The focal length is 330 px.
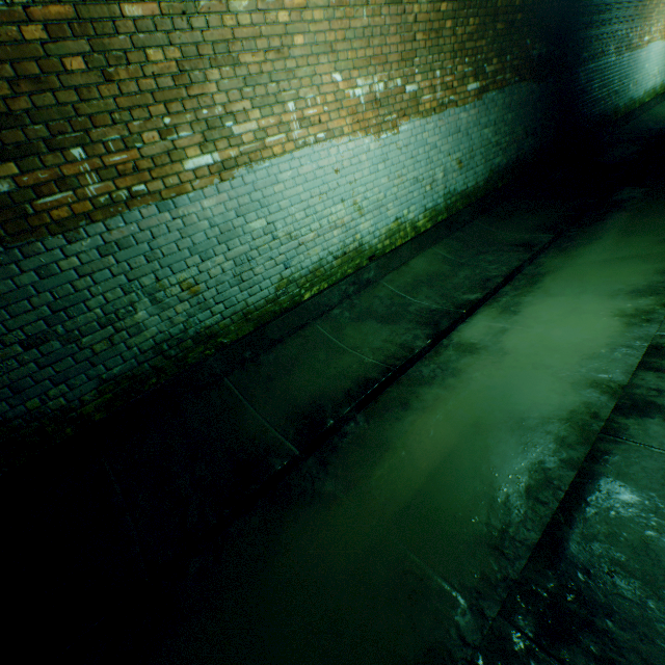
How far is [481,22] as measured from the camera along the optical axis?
17.5 feet

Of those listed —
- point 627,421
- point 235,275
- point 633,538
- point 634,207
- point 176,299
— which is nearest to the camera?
point 633,538

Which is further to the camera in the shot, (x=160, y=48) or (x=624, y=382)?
(x=160, y=48)

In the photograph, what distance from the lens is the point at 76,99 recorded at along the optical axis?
2.61 metres

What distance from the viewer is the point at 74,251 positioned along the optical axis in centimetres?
281

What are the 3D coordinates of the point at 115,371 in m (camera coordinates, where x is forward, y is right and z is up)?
(3.14, -2.05, -0.37)

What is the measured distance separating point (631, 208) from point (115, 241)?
23.9 ft

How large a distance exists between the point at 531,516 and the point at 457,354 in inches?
69.2

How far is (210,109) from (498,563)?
166 inches

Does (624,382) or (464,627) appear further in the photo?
(624,382)

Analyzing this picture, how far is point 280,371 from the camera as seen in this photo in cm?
367

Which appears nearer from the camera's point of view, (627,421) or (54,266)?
(627,421)

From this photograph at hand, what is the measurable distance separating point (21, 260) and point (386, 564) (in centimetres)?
342

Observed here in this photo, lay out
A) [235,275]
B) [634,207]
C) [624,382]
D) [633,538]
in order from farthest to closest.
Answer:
[634,207] > [235,275] > [624,382] > [633,538]

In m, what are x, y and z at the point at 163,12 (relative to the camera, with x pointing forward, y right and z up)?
(2.74, -1.39, 2.64)

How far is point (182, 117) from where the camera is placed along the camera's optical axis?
10.2 ft

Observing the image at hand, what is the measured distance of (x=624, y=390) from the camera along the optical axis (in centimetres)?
226

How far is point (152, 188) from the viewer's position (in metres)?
3.07

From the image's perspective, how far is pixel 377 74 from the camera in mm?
4348

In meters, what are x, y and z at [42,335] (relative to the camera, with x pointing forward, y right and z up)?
(2.78, -2.43, -0.02)

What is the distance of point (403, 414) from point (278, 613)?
1647 mm

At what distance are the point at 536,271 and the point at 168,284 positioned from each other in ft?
14.9

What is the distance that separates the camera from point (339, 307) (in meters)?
4.37
